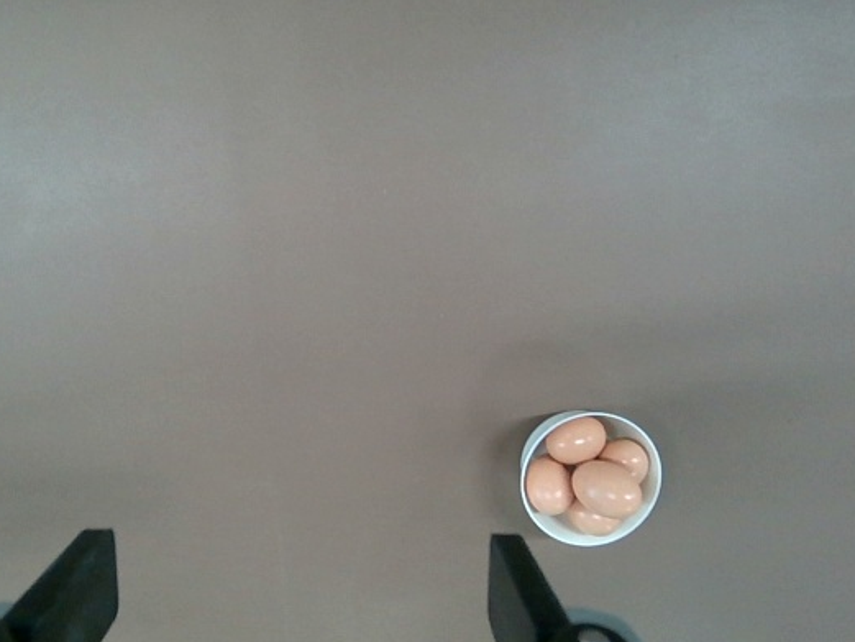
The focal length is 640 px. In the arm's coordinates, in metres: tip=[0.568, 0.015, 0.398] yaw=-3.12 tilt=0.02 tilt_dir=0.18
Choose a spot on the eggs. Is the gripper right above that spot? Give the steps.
Eggs: at (606, 486)
Spot straight below the gripper: (342, 330)
Gap right in the picture ≈ 0.211 m
Gap up in the picture ≈ -0.120 m
Picture right, in the arm's axes = (cos(yaw), sin(yaw)) = (cos(-3.12), sin(-3.12)) = (-1.000, -0.022)
Picture up, in the arm's axes = (-sin(yaw), cos(yaw)) = (0.022, -1.000)
Move = gap right × picture right + gap up × picture up = 0.211 × (-1.000, -0.022) + (-0.120) × (0.022, -1.000) = (-0.214, 0.115) m
Goal = tip + move = (0.568, 0.015) + (-0.214, 0.115) = (0.354, 0.130) m
Distance to move = √((-0.214)² + 0.115²) = 0.243 m
Lined up (within 0.02 m)? 0.243 ≥ 0.02, so no
